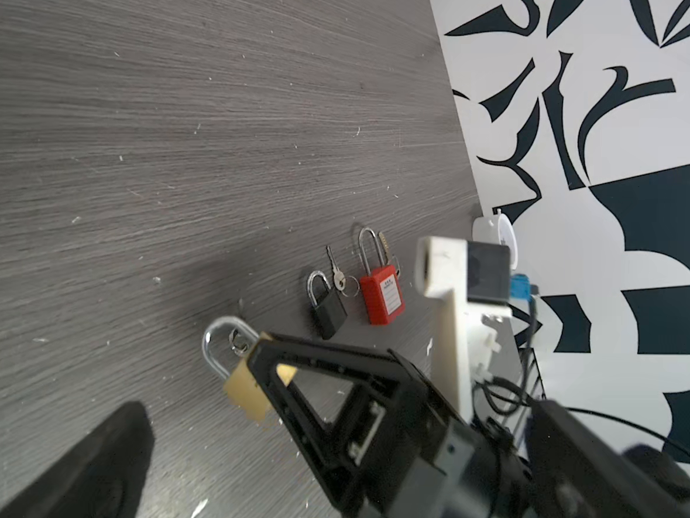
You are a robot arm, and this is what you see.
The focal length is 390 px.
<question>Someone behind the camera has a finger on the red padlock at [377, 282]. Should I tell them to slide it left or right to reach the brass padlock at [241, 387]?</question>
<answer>left</answer>
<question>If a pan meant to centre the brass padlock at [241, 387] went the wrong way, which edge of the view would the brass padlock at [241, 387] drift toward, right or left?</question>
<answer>left</answer>
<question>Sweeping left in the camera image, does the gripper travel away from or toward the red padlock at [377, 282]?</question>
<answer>away from</answer>
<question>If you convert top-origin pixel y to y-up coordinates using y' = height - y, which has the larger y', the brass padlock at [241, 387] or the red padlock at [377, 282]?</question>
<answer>the red padlock</answer>
